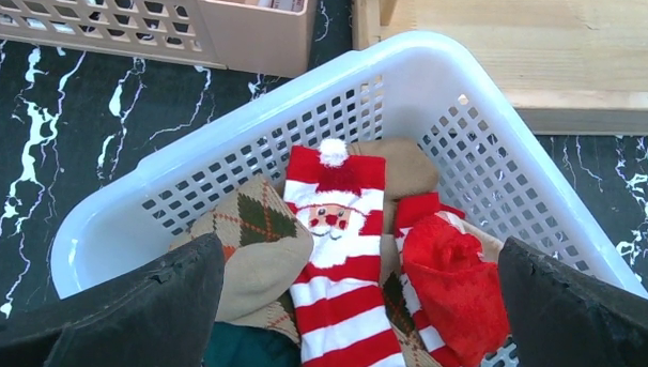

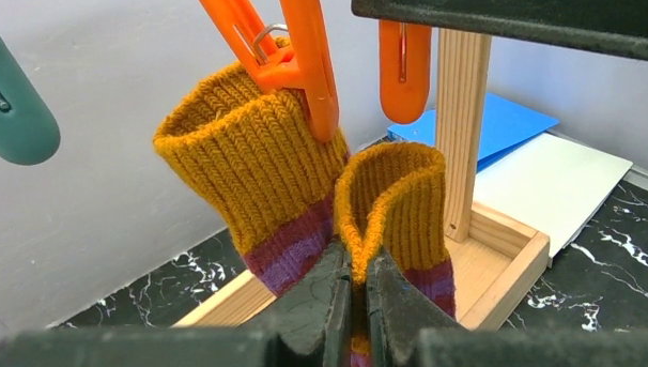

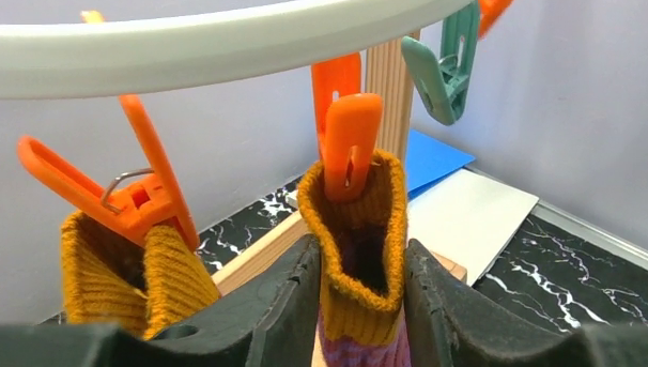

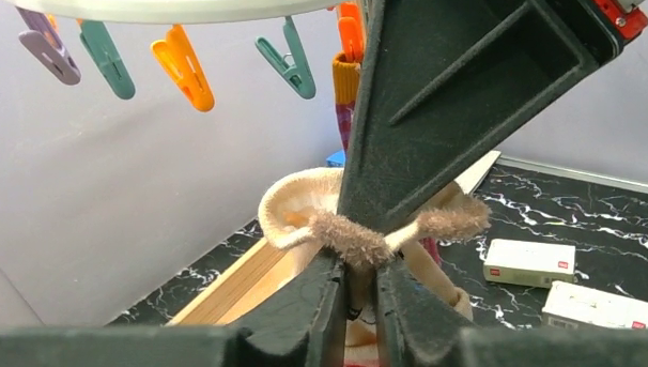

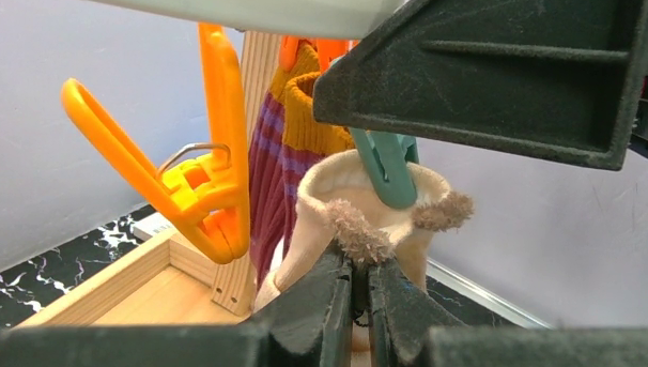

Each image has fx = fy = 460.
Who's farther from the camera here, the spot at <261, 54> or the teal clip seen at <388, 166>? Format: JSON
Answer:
{"value": "spot at <261, 54>"}
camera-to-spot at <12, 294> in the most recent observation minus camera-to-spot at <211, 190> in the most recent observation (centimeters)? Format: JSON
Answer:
{"value_cm": 43.4}
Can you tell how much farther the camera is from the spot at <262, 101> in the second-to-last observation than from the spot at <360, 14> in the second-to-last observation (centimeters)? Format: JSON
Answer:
{"value_cm": 49.2}
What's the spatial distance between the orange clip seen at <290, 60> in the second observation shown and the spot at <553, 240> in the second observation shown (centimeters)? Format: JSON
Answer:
{"value_cm": 48.4}
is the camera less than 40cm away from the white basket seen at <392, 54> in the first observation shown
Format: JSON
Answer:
{"value": true}
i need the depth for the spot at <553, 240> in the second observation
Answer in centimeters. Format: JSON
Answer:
{"value_cm": 51.5}
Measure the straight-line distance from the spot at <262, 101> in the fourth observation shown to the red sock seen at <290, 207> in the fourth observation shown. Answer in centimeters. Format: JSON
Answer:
{"value_cm": 76.1}
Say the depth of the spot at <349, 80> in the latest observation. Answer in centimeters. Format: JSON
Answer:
{"value_cm": 12.8}
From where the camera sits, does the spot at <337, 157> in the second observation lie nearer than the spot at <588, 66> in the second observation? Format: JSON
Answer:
{"value": true}
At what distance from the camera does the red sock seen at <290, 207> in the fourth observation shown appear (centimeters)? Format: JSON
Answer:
{"value_cm": 14.1}
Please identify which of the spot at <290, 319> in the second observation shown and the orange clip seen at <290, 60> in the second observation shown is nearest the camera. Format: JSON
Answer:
{"value": "spot at <290, 319> in the second observation shown"}
